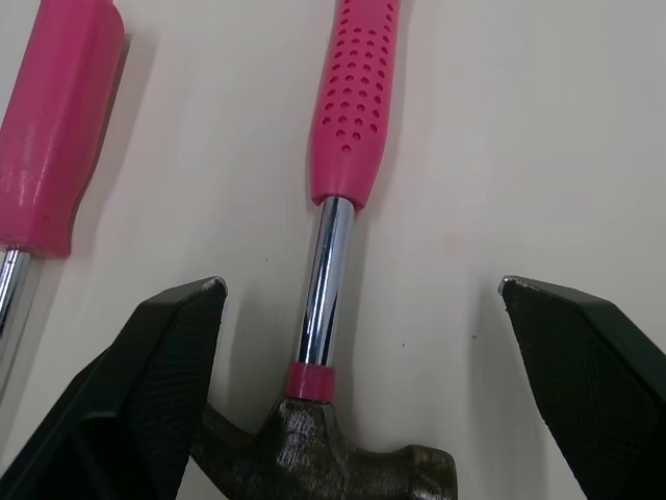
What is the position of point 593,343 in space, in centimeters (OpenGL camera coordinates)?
(4.4, -1.5, -6.8)

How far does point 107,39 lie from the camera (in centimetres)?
12.4

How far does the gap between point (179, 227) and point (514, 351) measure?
0.099 metres

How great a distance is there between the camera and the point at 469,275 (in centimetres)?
11.3

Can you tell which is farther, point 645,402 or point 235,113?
point 235,113

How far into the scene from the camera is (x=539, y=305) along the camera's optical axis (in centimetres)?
8.3

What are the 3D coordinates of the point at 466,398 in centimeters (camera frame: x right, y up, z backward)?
(3.4, -3.6, -10.3)

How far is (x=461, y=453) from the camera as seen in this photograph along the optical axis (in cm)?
10.0

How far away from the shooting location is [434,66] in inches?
5.34

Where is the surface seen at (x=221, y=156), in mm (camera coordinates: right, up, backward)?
(-34, 30, -124)

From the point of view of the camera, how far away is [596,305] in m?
0.073

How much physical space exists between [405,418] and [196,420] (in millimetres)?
51

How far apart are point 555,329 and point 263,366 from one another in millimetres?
68

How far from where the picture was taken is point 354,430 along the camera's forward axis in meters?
0.101

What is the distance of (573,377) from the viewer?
73 mm

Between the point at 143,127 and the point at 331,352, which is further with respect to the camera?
the point at 143,127

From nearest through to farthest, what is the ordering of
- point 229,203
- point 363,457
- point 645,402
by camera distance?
point 645,402, point 363,457, point 229,203

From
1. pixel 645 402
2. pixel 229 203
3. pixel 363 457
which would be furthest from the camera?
pixel 229 203

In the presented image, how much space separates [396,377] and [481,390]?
0.022 metres

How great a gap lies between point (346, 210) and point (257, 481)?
6.7 cm

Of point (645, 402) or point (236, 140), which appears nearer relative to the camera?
point (645, 402)

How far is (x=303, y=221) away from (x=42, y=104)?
7.7 cm

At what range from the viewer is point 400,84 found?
0.133 meters
